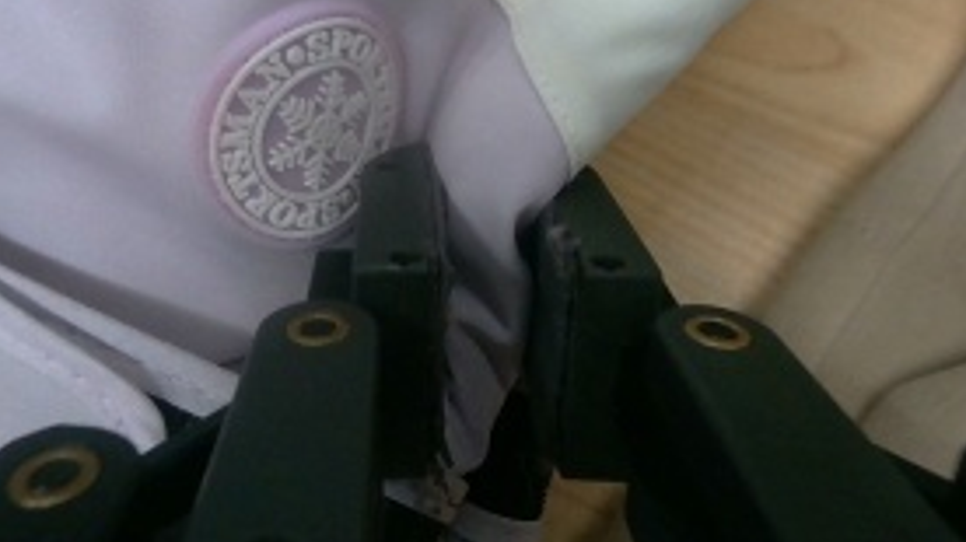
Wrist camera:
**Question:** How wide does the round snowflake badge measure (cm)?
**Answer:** 2.0

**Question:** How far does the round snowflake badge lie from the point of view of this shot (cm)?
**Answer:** 8.5

